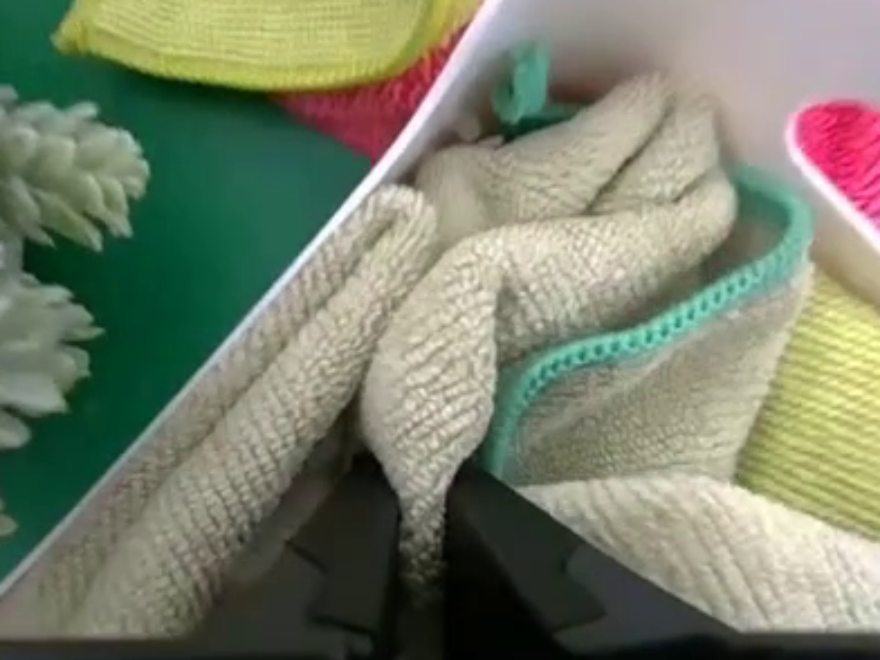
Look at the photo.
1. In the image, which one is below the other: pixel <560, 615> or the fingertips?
pixel <560, 615>
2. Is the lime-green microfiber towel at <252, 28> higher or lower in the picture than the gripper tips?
higher
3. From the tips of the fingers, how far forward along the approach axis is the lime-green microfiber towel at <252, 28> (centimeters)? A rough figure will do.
7 centimeters
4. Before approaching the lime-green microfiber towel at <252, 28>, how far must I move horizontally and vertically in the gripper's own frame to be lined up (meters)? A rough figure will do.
0.03 meters to the left, 0.07 meters up
